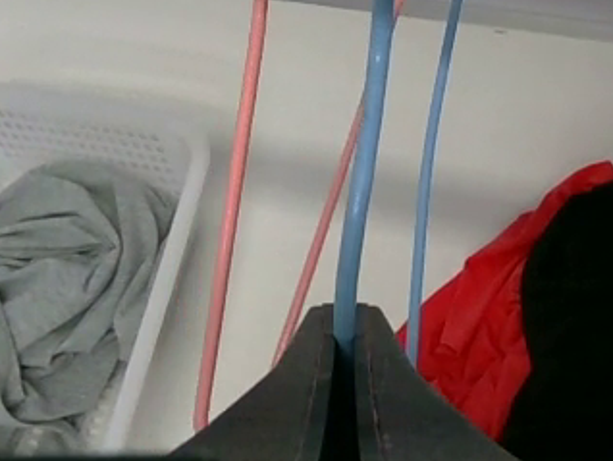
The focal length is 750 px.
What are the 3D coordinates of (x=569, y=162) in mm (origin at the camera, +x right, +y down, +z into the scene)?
(214, -55, 600)

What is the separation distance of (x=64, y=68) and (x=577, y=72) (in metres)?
0.472

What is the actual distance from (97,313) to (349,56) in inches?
12.25

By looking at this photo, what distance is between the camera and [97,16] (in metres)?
0.746

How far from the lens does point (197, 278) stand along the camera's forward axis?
2.049 feet

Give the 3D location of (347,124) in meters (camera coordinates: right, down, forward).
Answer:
(0.036, -0.092, 0.651)

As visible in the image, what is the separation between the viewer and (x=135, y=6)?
2.431 ft

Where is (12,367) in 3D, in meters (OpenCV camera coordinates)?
(-0.211, 0.099, 0.552)

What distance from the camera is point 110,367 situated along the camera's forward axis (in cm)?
58.2

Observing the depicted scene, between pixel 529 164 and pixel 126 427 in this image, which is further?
pixel 529 164

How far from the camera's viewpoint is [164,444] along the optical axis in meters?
0.580

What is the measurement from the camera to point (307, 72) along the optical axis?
2.225ft

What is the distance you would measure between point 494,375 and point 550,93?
261 mm

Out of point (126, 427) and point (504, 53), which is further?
point (504, 53)

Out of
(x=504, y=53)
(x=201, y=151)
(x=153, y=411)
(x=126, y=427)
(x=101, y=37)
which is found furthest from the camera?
(x=101, y=37)

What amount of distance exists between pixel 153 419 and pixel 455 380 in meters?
0.237

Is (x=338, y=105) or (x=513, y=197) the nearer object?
(x=513, y=197)

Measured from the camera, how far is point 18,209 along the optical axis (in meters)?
0.610

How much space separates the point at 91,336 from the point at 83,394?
0.045 meters

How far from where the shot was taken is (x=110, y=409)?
59.2 centimetres

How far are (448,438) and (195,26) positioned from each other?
2.244 feet

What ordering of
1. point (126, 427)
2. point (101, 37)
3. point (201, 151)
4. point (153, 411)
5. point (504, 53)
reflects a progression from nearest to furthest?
1. point (126, 427)
2. point (201, 151)
3. point (153, 411)
4. point (504, 53)
5. point (101, 37)

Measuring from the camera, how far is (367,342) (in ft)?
0.394
